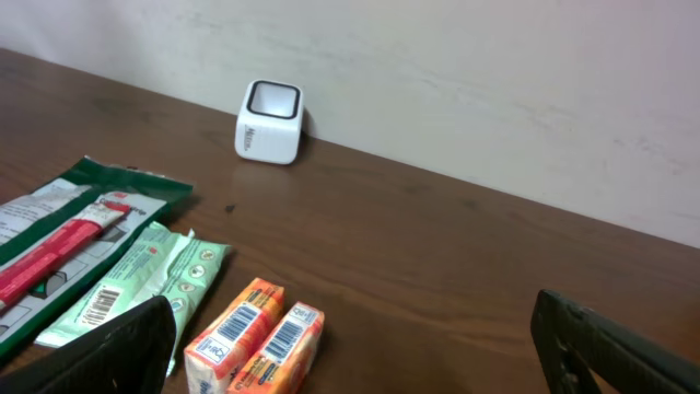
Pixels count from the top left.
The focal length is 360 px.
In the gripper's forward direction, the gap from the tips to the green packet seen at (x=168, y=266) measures 16.2 cm.
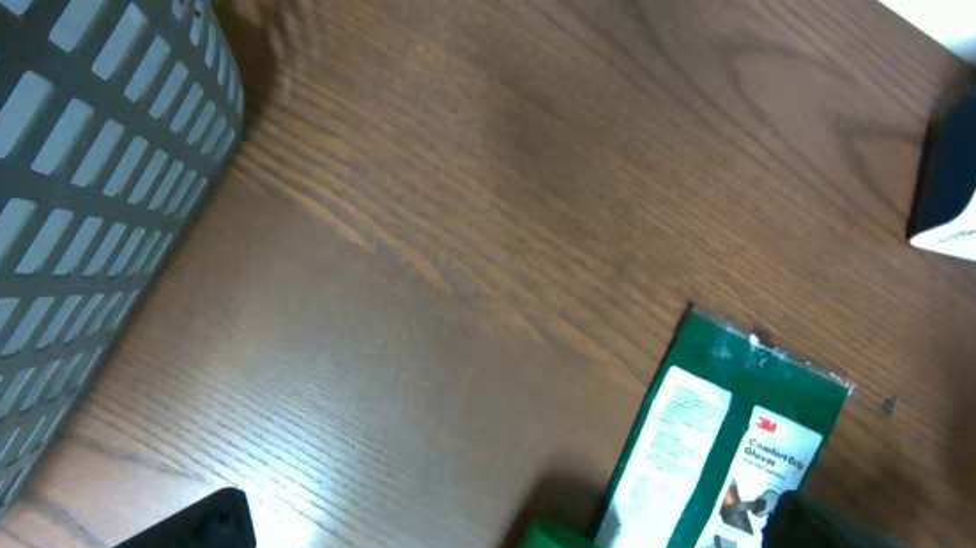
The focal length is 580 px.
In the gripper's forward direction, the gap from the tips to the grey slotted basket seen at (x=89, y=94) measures 12.9 cm.
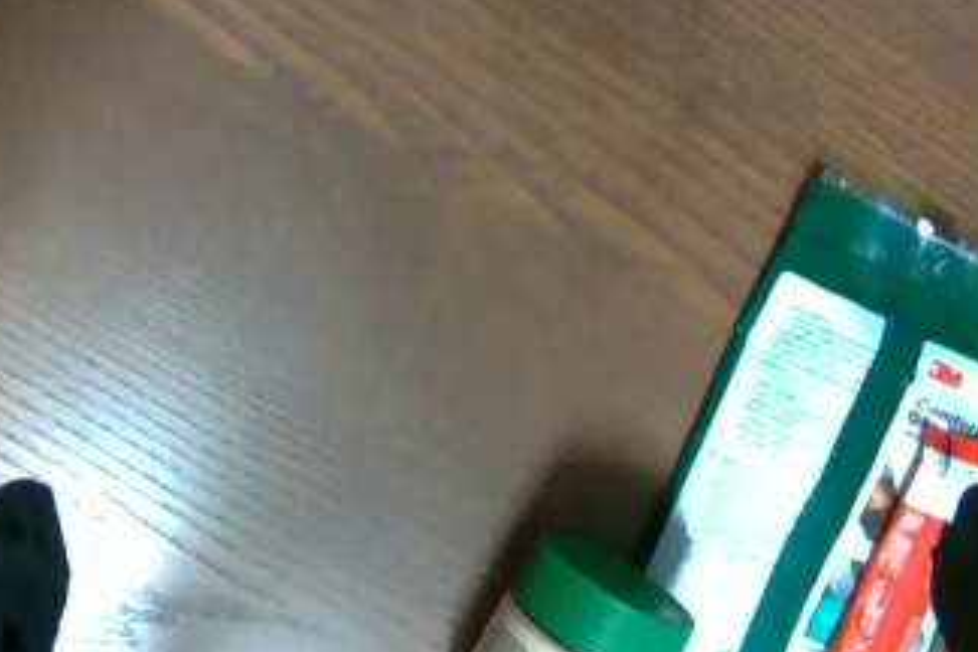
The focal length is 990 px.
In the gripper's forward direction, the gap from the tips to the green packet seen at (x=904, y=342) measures 27.1 cm.
